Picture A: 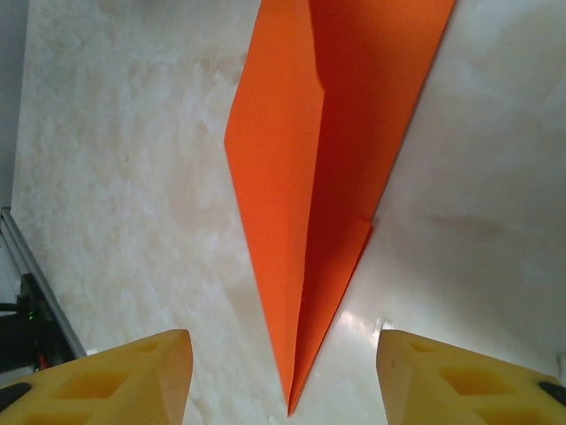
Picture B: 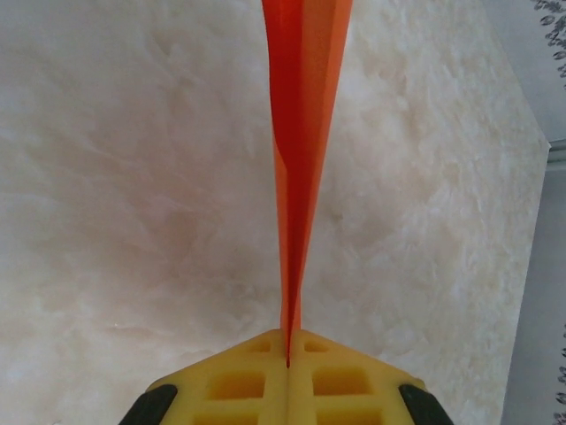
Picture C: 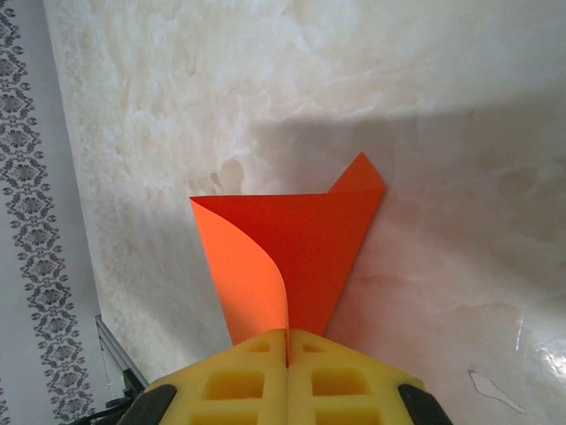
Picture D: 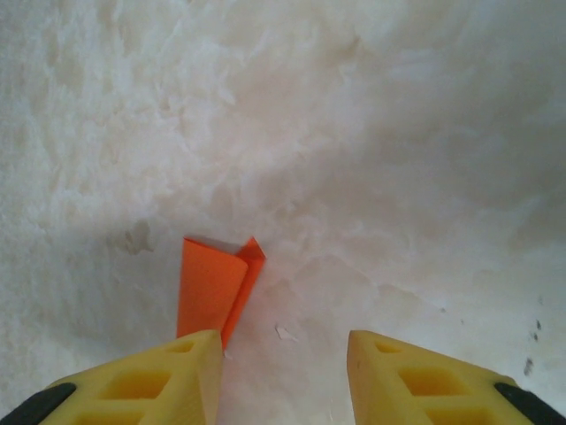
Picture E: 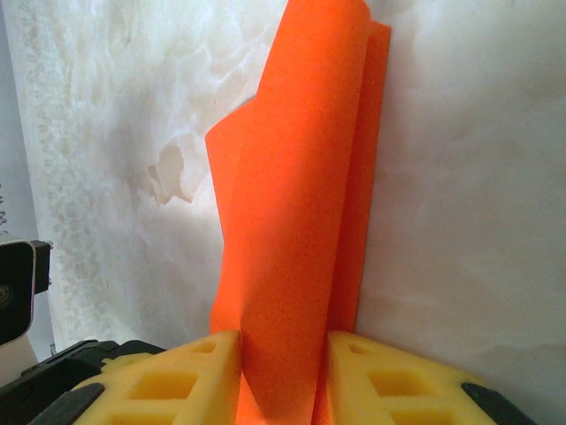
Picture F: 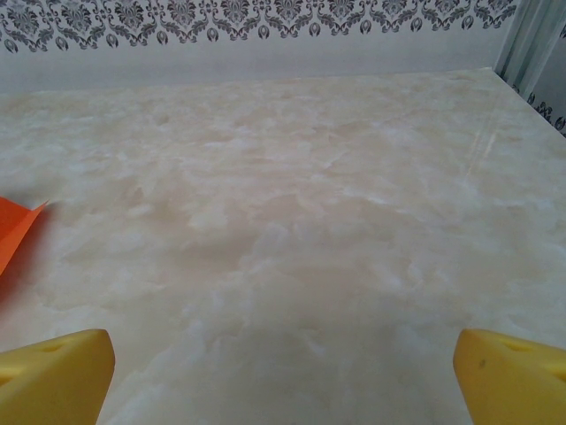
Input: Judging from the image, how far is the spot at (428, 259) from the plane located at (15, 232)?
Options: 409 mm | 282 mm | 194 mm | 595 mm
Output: 282 mm
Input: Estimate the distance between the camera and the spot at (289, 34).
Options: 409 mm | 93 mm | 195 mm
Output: 409 mm
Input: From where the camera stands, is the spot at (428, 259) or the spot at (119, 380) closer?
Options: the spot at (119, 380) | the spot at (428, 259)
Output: the spot at (119, 380)
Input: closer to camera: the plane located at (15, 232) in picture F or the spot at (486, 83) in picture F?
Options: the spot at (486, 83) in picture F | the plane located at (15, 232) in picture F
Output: the plane located at (15, 232) in picture F
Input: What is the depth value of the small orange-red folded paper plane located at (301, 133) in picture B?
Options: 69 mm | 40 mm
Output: 69 mm
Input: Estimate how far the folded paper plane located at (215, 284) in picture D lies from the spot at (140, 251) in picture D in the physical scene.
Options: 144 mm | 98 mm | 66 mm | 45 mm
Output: 98 mm
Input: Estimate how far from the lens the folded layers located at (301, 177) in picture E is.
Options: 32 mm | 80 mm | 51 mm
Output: 80 mm
